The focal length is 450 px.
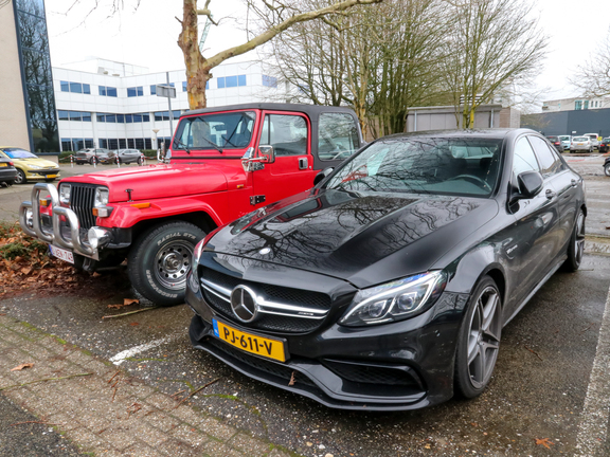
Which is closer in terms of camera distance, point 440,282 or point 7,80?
point 440,282

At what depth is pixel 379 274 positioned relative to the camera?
7.34 feet

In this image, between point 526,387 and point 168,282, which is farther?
point 168,282

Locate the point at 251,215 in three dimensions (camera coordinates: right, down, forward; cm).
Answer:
(-41, -10, 346)

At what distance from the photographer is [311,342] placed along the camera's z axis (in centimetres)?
224

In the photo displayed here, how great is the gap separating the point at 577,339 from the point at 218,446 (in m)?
2.72

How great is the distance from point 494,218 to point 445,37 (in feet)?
62.8

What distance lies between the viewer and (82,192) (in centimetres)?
410

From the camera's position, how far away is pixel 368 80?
19.2 metres

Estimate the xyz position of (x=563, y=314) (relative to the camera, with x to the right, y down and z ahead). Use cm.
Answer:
(220, 73, 382)

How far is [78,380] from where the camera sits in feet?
9.60

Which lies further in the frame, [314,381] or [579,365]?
[579,365]

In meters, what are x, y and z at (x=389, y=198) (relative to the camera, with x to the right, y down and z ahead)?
(0.61, -0.22, 3.26)

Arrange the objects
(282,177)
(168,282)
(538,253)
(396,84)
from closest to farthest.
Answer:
(538,253)
(168,282)
(282,177)
(396,84)

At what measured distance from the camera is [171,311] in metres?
4.10

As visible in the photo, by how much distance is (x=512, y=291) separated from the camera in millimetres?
2920

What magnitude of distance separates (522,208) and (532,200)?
271mm

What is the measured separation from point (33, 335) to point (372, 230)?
2916 millimetres

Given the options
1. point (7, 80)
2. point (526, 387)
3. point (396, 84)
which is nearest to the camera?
point (526, 387)

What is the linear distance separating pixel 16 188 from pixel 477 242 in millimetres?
18071

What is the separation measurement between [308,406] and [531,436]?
1155 millimetres

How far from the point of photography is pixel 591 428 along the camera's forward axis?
7.60 feet

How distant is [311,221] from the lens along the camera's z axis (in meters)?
2.95
